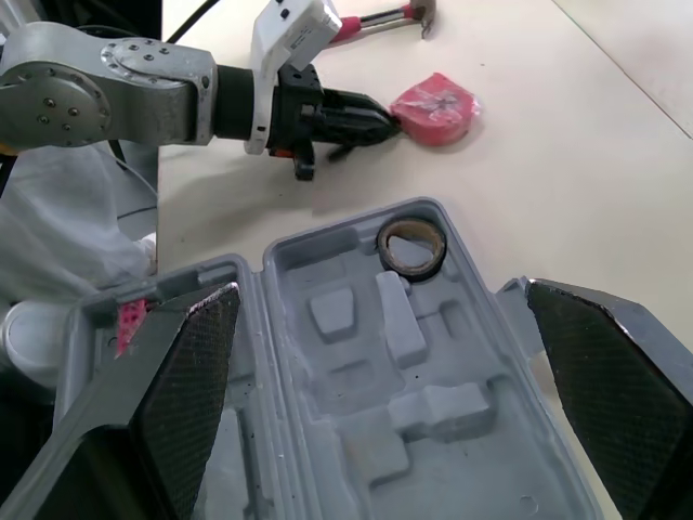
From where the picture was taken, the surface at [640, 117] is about 31.5 cm away.
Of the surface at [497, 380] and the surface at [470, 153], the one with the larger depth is the surface at [470, 153].
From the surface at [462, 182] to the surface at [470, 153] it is 3.0 cm.
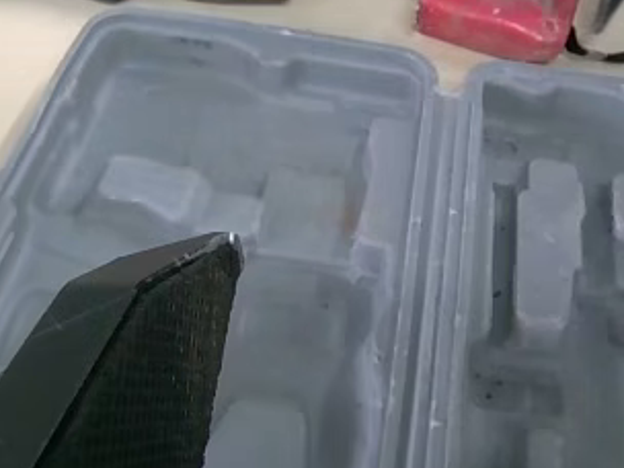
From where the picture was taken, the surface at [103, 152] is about 26.7 cm away.
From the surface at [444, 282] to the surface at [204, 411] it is 13.7 cm.
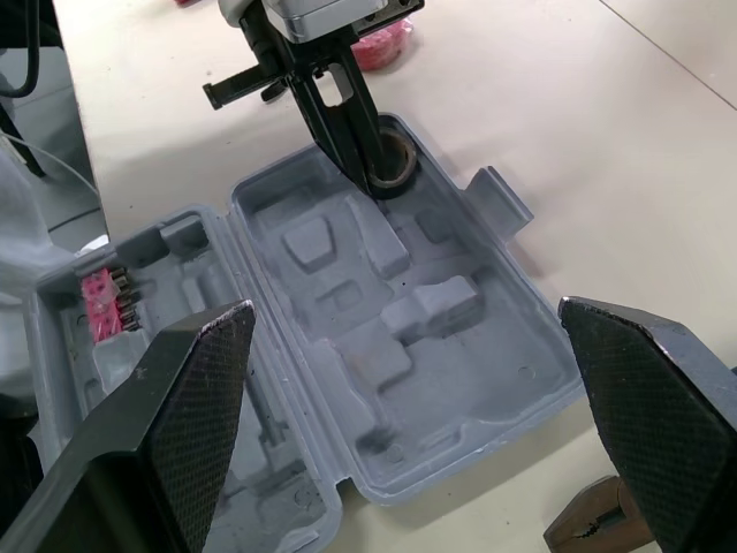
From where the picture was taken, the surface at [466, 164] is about 28.1 cm away.
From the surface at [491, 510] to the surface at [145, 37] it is 43.4 cm.
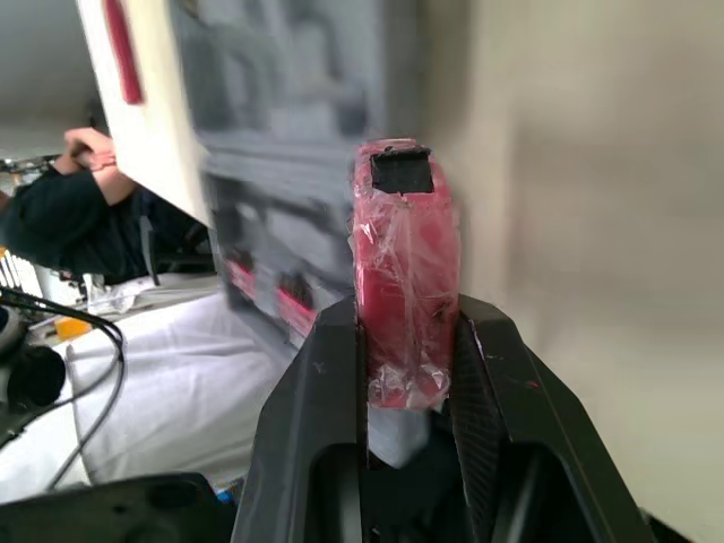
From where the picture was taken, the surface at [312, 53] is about 18.6 cm away.
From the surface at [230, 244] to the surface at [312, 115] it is 14.1 cm.
